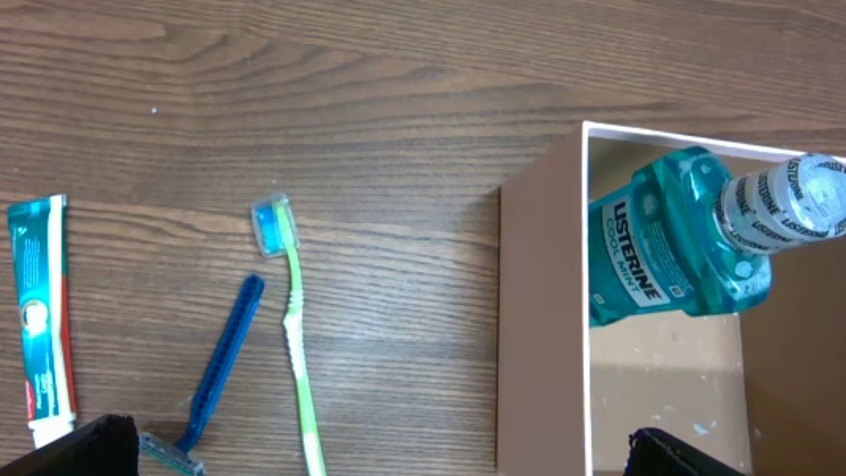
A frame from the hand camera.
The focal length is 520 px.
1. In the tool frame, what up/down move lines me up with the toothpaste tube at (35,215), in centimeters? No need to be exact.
down by 3
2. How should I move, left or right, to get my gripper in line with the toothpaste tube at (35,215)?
left
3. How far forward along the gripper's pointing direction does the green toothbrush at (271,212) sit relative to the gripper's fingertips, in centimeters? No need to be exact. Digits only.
22
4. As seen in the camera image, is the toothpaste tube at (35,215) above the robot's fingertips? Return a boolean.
true
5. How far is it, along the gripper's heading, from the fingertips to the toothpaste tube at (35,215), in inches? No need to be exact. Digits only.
8
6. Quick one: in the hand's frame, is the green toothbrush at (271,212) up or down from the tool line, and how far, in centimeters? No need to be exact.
down by 4
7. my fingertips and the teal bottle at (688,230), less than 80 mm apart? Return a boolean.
false
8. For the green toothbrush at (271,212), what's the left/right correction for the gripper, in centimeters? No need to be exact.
left by 6
